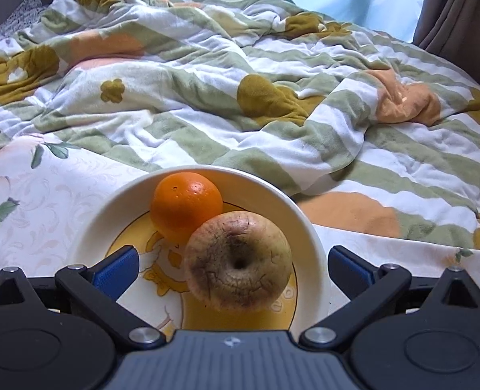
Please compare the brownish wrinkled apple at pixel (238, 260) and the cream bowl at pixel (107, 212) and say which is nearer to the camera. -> The brownish wrinkled apple.
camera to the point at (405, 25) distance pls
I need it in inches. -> 39.9 inches.
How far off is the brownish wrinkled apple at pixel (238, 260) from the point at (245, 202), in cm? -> 8.2 centimeters.
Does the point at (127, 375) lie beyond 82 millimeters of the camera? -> No.
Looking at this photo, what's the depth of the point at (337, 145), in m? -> 0.508 meters.
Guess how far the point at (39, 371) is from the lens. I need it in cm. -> 4.0 centimeters.
